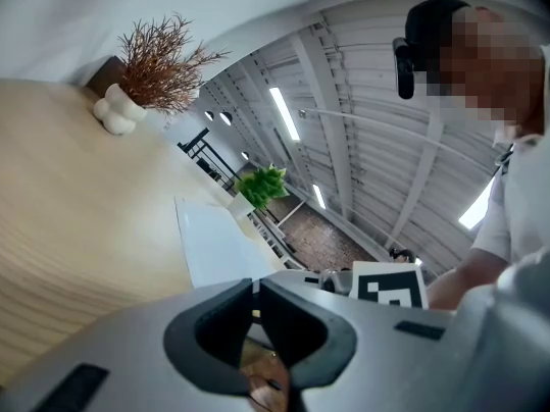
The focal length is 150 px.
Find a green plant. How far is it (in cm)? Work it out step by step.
Position in the image: (262, 185)
Endpoints: (245, 197), (285, 173)
Size in the image = √((285 - 245)² + (197 - 173)²) = 47 px
Real size ≈ 19.5 cm
Depth = focal length × real size / size in the image = 150 × 19.5 / 47 = 62.2 cm
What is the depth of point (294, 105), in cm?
307.4
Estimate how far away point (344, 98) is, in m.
1.985
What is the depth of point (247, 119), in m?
4.809
